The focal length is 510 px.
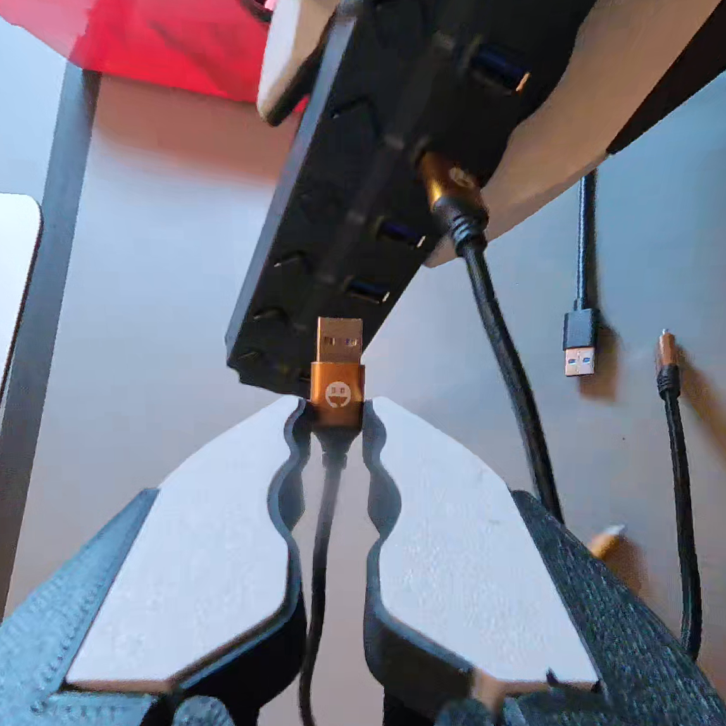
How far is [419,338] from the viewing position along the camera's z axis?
281 mm

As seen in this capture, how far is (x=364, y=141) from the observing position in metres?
0.136

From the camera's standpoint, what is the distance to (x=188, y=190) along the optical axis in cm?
37.2

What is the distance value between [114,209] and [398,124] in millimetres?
335

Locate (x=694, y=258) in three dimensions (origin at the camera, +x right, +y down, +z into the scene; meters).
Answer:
(0.143, -0.043, 0.241)

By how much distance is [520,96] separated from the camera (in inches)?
5.22

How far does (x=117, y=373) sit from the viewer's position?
1.193 feet

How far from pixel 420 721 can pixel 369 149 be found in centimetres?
25.0

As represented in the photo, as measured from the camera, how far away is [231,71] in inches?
12.72

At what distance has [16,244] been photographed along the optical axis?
0.432 meters

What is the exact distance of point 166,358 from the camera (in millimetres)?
348

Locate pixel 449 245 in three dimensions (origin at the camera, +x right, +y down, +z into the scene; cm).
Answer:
(2.5, -3.4, 16.4)

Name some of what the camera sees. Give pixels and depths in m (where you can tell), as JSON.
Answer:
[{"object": "black USB plug", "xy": [580, 349], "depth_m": 0.243}, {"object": "orange-tipped cable", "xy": [668, 359]}, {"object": "long black USB hub", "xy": [360, 201], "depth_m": 0.146}, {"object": "orange-shelled USB plug", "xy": [338, 367], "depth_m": 0.140}]
